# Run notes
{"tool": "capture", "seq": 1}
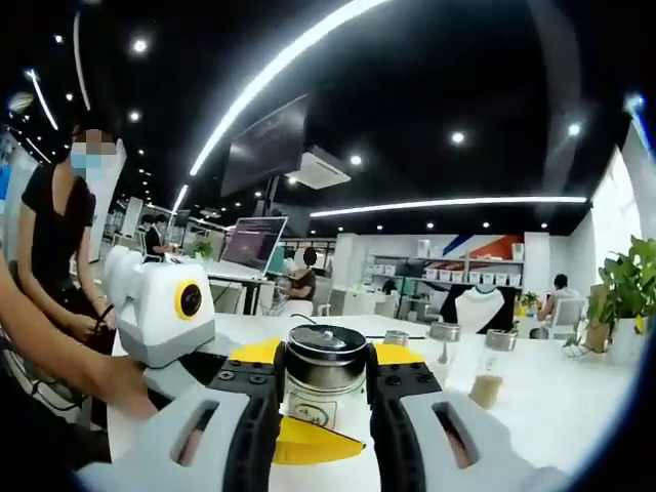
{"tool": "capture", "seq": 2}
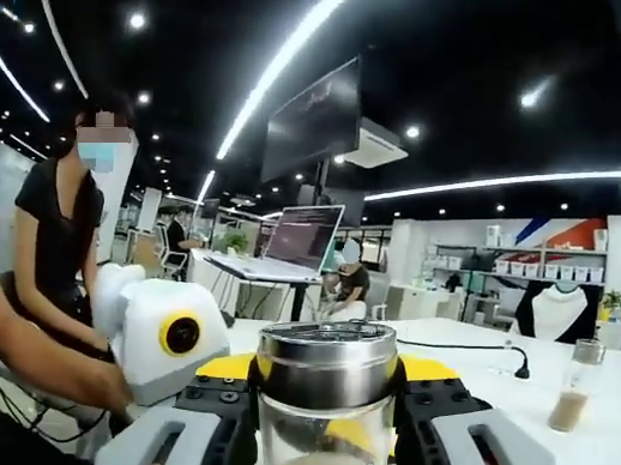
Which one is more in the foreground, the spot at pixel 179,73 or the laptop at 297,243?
the laptop at 297,243
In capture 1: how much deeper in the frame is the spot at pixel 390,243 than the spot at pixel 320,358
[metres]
approximately 5.53m
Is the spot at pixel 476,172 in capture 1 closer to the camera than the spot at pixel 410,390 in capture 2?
no
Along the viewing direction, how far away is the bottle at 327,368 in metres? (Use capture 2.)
approximately 0.07m
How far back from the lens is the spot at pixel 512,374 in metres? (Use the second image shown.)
approximately 0.33m
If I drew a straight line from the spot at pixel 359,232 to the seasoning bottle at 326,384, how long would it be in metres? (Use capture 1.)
approximately 6.01m
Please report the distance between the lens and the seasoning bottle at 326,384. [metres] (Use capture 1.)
approximately 0.09m
